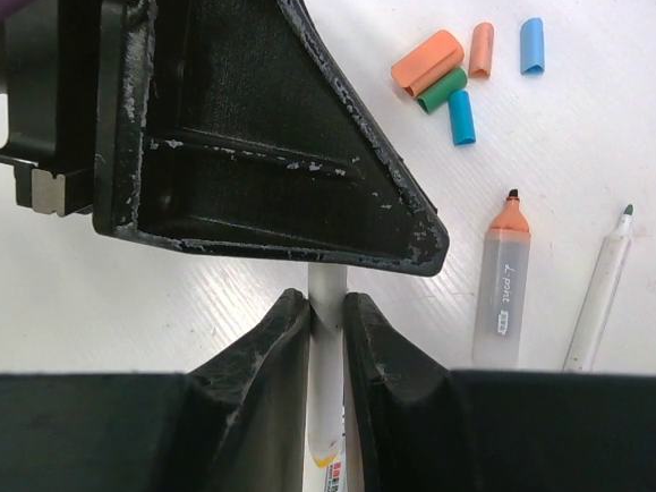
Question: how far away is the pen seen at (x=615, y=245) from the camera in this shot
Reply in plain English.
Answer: Measured from the camera, the pen seen at (x=615, y=245) is 9.5 inches away.

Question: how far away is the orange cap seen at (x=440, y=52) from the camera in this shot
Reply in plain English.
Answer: Measured from the camera, the orange cap seen at (x=440, y=52) is 10.1 inches away.

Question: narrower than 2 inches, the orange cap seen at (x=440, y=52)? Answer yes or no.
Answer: yes

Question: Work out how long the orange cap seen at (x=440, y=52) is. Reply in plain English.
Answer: The span of the orange cap seen at (x=440, y=52) along its longest direction is 1.6 inches.

